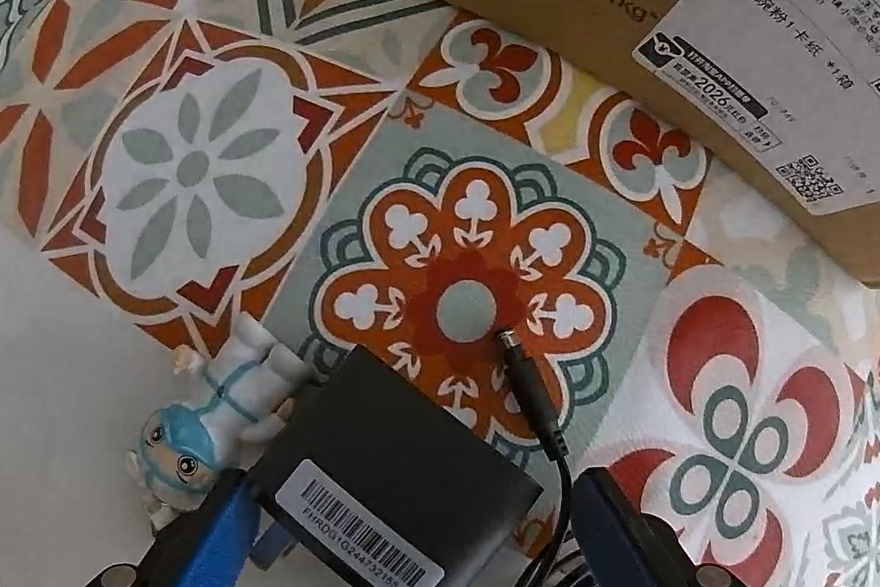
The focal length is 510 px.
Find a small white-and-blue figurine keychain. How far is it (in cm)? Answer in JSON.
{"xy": [212, 428], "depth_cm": 10.7}
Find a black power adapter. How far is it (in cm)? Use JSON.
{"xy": [400, 485], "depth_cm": 9.8}
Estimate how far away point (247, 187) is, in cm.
13.3
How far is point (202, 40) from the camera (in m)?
0.137
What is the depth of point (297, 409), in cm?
11.7
